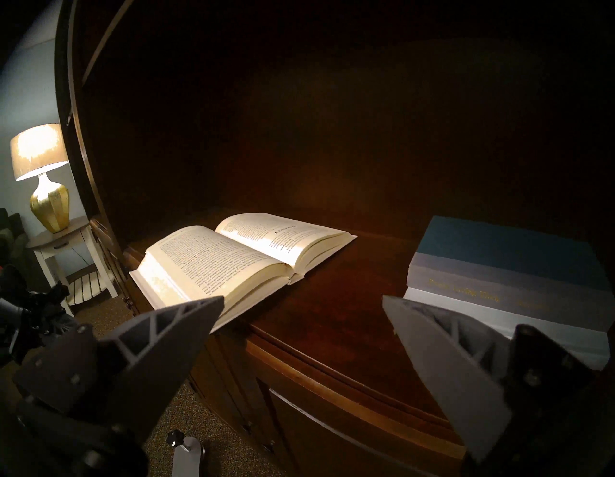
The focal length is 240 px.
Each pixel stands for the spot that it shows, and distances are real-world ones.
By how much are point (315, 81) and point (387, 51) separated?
13.3cm

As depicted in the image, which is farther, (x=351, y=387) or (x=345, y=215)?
(x=345, y=215)

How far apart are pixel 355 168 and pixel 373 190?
5.1cm

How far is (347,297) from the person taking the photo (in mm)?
292

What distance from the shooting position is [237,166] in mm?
605

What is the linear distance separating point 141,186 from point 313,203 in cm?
44.3

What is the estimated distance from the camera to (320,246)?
0.362 meters

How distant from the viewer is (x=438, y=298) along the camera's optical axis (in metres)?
0.240

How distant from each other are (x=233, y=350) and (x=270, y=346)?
68mm

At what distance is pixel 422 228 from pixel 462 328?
35.4 cm

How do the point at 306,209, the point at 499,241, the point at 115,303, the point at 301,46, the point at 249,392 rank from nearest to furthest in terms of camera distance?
the point at 499,241 → the point at 249,392 → the point at 301,46 → the point at 306,209 → the point at 115,303

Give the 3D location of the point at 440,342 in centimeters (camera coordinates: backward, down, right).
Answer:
(-6.8, 3.3, 4.3)

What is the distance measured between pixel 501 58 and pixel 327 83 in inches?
10.50

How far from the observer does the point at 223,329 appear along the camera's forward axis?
0.283 m

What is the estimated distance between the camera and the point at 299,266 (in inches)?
13.03

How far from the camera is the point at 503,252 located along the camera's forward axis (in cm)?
24.6

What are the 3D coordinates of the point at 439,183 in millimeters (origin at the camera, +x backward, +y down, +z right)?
(-343, -83, 210)

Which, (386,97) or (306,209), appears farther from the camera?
(306,209)

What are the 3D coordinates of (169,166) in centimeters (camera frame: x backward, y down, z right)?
(-61.1, -19.5, -36.8)

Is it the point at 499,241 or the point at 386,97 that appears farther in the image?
the point at 386,97

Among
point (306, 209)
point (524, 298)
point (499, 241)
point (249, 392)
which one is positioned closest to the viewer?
point (524, 298)

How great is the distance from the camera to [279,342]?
9.53 inches

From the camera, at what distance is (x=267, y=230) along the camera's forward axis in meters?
0.408
